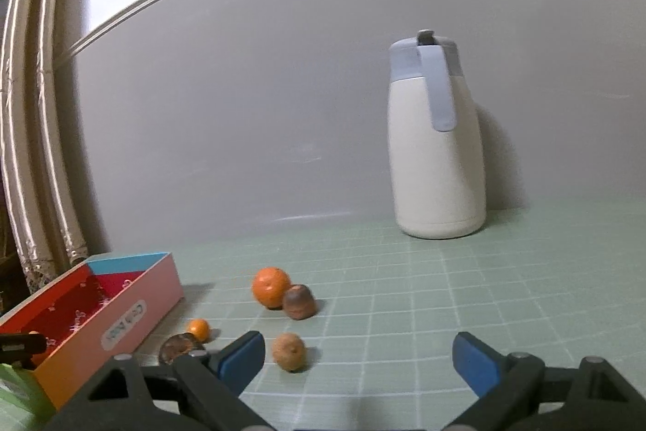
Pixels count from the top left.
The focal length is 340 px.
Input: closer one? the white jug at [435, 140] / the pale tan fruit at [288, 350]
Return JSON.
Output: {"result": "pale tan fruit"}
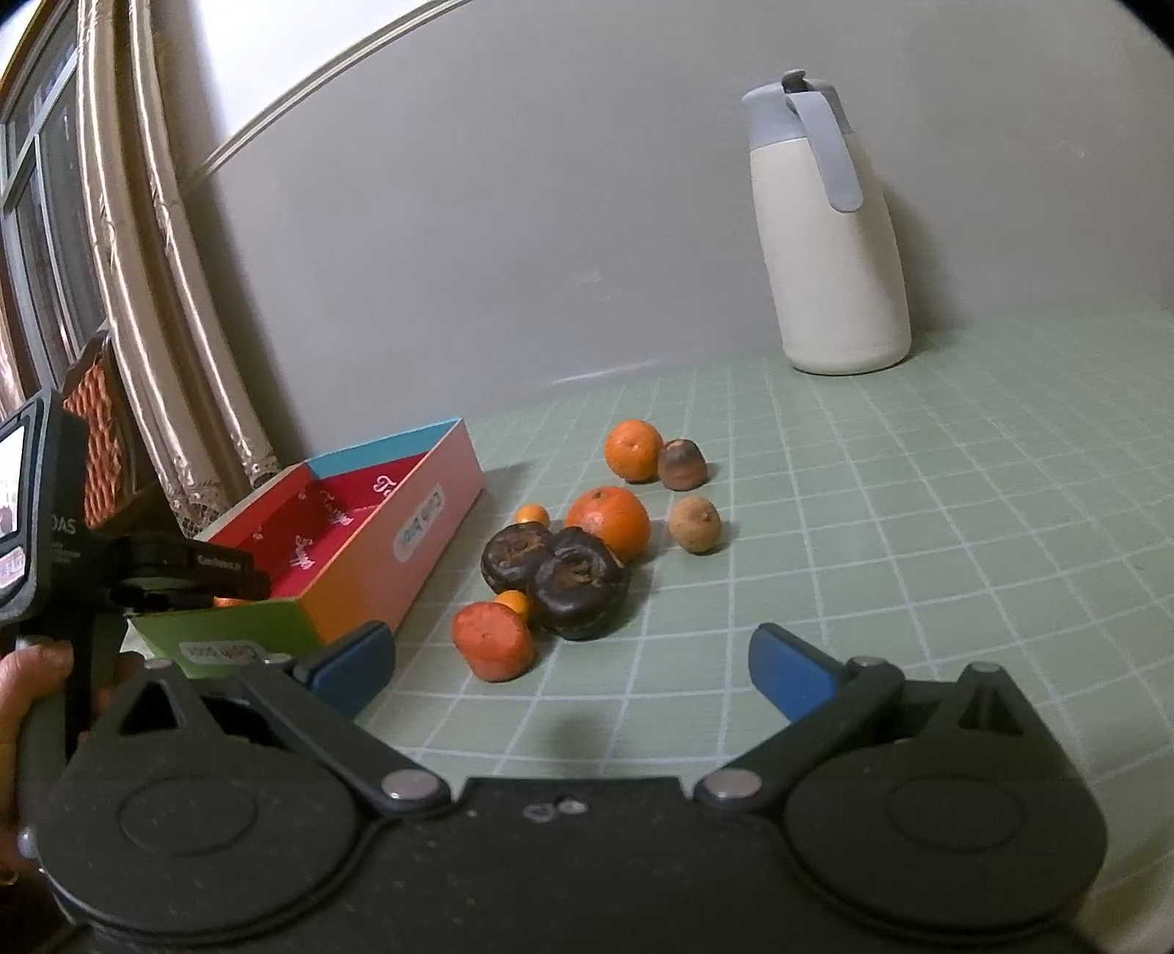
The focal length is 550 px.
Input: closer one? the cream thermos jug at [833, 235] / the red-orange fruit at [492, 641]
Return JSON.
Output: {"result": "red-orange fruit"}
